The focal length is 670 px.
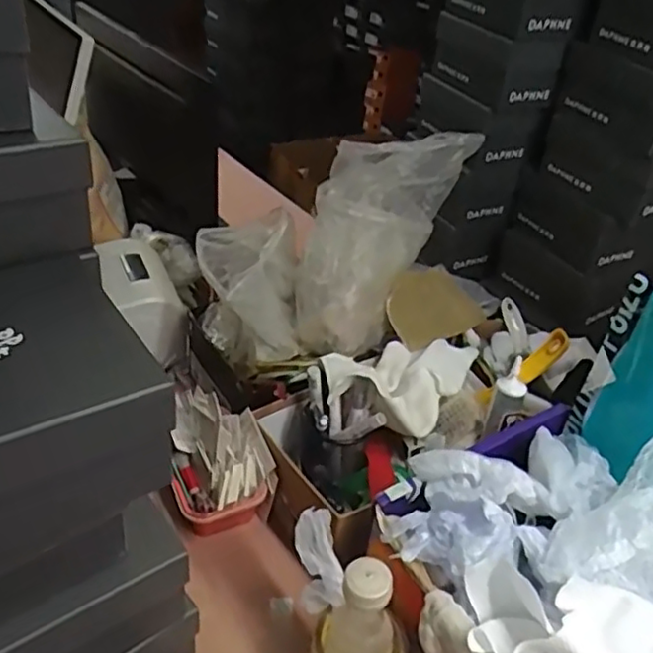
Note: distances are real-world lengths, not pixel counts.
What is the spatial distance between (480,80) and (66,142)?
0.711 metres

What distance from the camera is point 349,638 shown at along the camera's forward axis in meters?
0.572

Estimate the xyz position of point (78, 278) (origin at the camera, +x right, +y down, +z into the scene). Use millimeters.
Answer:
(-206, -40, 554)

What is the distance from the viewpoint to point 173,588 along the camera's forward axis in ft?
1.790

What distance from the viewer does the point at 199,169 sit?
1.211m

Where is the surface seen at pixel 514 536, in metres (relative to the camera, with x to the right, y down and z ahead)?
(0.176, 0.197, 0.622)

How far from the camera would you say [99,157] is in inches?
41.71

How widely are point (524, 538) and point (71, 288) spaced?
0.467 meters

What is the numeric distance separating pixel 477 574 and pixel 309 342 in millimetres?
410

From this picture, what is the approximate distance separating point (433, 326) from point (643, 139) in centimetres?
37.5

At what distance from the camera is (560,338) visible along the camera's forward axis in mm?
840

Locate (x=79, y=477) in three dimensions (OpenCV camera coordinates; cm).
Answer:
(-14.9, 9.1, 40.1)

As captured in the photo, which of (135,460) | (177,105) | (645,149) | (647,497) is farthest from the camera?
(177,105)

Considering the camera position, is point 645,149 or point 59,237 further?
point 645,149

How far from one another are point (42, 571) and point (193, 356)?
570 millimetres

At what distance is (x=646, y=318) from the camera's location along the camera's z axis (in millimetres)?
681

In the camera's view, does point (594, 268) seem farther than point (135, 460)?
Yes

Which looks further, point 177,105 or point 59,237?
point 177,105

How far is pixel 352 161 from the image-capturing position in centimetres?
87.5

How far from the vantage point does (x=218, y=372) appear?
1.037m

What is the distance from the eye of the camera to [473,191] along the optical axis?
1.056m

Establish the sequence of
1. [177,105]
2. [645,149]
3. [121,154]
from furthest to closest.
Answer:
1. [121,154]
2. [177,105]
3. [645,149]

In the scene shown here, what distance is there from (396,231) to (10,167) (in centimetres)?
52.9
